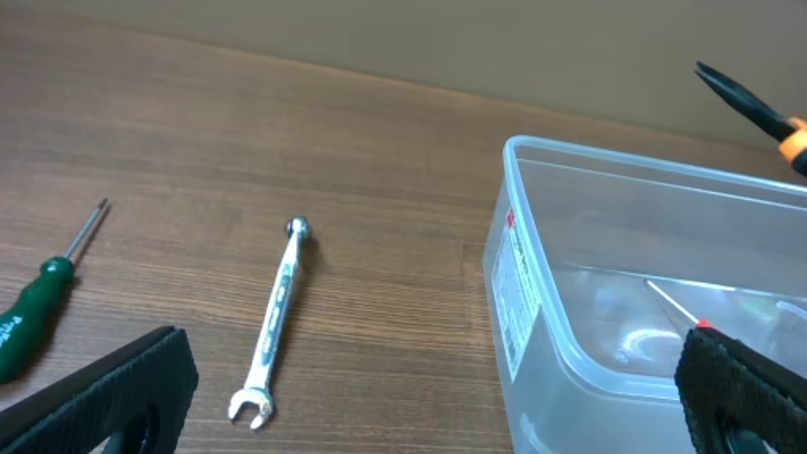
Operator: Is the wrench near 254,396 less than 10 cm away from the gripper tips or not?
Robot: no
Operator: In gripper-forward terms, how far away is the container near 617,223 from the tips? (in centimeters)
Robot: 24.3
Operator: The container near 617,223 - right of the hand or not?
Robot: yes
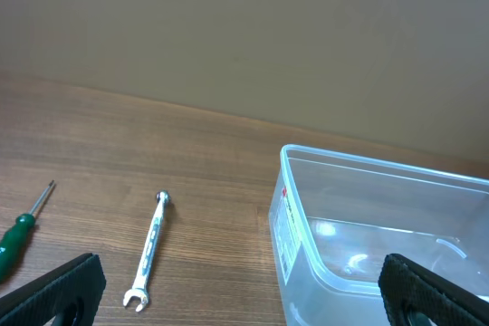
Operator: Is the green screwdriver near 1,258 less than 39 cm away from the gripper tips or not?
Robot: yes
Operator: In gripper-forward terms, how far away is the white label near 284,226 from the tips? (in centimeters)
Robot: 15.1
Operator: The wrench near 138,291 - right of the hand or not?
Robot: no
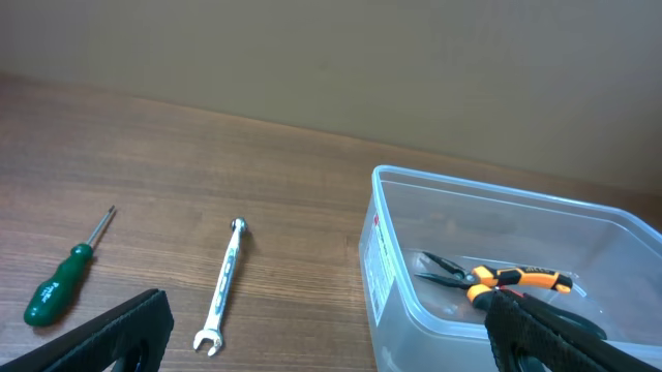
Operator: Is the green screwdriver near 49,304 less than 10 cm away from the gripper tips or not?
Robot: no
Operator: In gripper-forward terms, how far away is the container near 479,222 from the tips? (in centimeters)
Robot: 24.6
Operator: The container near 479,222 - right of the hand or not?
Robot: yes
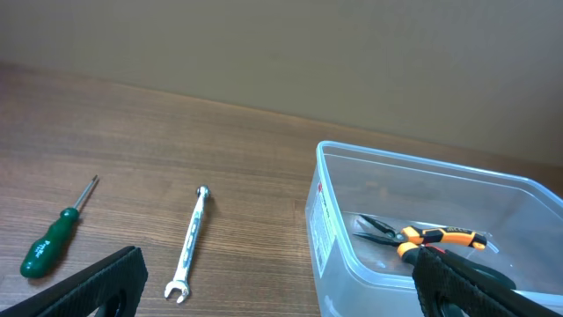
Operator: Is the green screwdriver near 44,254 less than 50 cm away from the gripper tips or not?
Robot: yes
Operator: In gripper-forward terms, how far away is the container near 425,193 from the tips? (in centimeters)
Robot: 24.8
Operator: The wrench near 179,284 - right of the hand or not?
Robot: no
